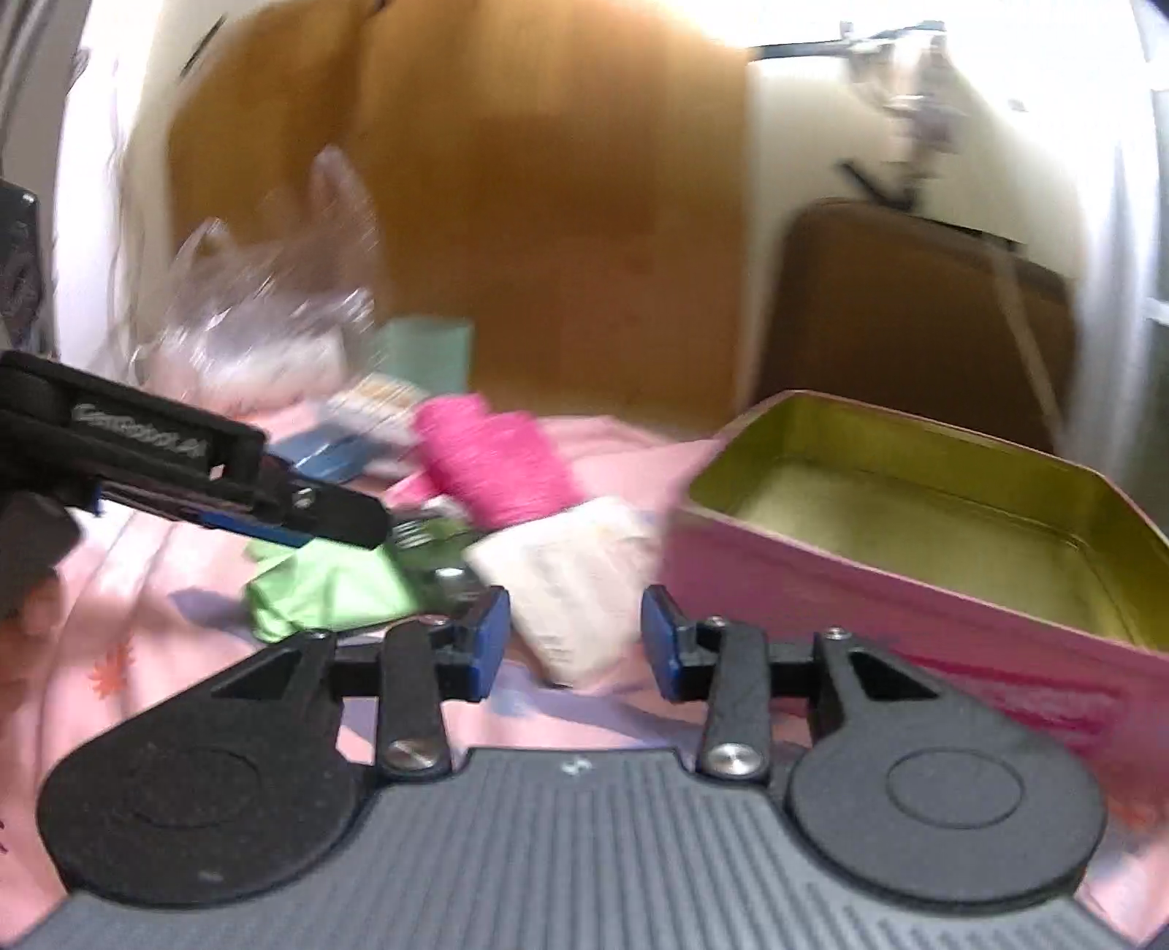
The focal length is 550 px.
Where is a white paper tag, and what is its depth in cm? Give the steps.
Location: (574, 572)
Opposite edges: (541, 520), (630, 643)
Size in the image = √((630 - 541)² + (643 - 520)²) = 152 px
Real size ≈ 7.0 cm
Distance from the camera = focal length · real size / size in the image = 550 · 7.0 / 152 = 25.3 cm
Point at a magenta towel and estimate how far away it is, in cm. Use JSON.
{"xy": [493, 463], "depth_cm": 32.7}
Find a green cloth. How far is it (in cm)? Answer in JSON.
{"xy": [322, 585], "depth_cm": 23.0}
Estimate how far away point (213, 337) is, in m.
0.45
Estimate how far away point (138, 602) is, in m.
0.21
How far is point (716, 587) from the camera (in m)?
0.18
